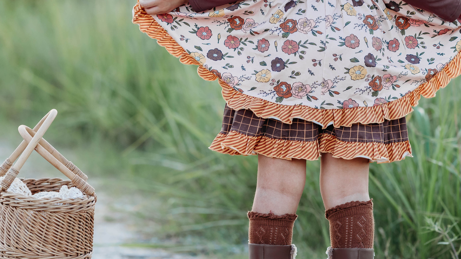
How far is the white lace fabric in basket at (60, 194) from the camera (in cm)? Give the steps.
Edge pixels: (10, 185), (84, 196)
Actual size: about 14.2 cm
Size in the image = sqrt((84 - 10)^2 + (196 - 185)^2) = 75 px
Focal length: about 2010 px
Depth = focal length * actual size / size in the image = 2010 * 14.2 / 75 = 380.6 cm
